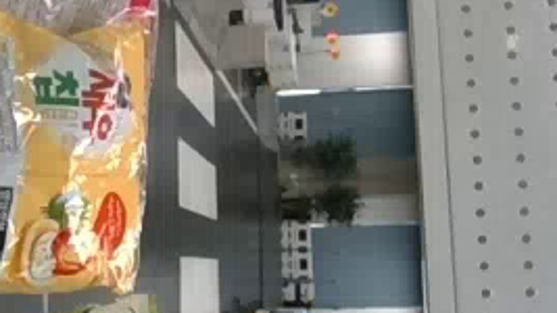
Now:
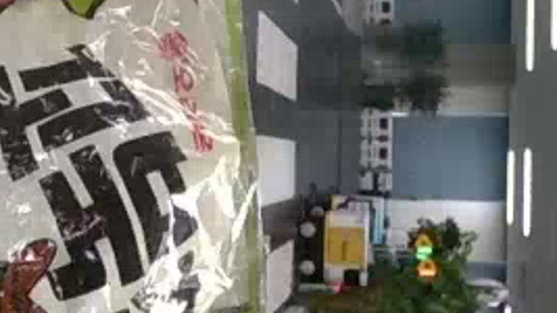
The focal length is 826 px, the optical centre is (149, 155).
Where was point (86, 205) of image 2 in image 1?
out of view
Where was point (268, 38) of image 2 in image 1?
[187, 165]
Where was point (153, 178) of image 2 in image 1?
out of view
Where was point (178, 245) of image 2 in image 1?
out of view
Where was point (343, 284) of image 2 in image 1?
out of view
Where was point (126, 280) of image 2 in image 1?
out of view
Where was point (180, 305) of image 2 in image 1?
out of view
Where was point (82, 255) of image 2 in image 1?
out of view
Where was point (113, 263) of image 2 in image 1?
out of view
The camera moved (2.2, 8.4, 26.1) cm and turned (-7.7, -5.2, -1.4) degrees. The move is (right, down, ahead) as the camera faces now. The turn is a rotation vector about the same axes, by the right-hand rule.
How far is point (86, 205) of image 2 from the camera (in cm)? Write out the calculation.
In image 1: out of view, so can't triangulate
Depth ≈ 23.8 cm
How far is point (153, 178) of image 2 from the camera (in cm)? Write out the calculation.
In image 1: out of view, so can't triangulate
Depth ≈ 25.0 cm
